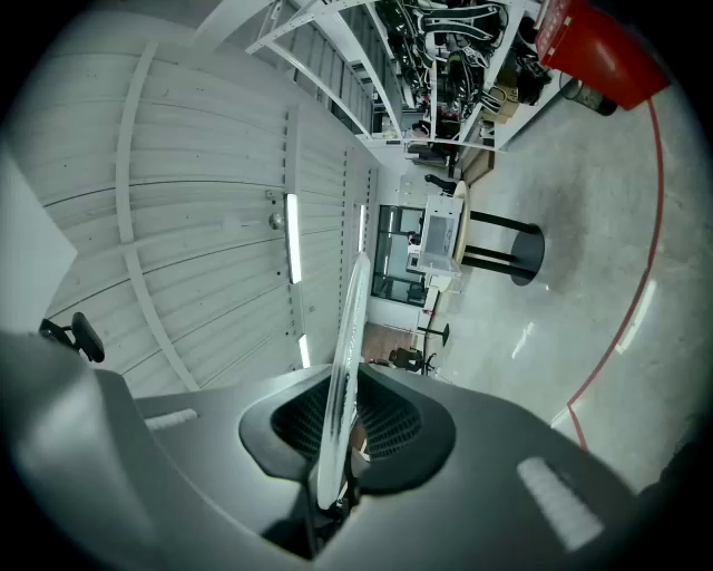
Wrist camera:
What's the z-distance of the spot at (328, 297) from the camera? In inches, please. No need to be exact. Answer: Roughly 170 inches.
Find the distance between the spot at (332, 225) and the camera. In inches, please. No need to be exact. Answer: Roughly 149 inches.
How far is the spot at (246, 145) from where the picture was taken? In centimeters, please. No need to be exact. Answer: Roughly 147 centimeters.
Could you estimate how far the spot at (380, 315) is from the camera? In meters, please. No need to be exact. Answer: Roughly 6.47 meters.
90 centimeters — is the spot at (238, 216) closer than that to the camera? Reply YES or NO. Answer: NO.
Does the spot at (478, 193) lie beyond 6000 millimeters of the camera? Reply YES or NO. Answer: NO.
